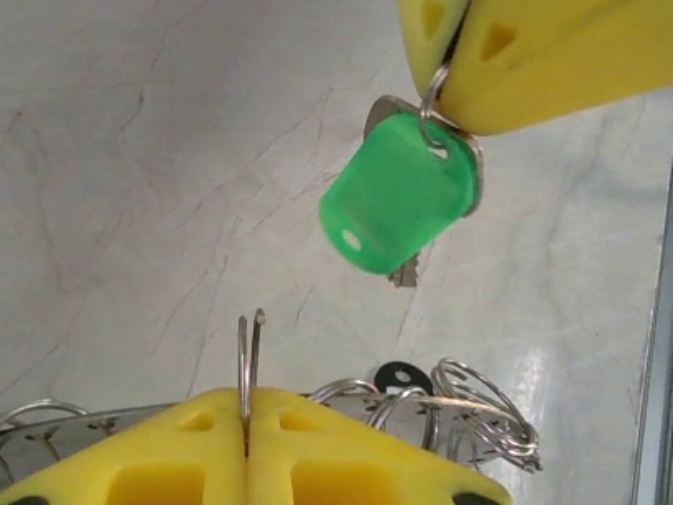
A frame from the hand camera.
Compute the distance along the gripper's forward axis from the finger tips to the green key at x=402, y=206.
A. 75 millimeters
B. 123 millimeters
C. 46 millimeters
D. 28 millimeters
D

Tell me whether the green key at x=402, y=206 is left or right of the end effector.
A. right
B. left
A

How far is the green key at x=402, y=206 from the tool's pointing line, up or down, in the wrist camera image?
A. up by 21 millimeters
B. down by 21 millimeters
A

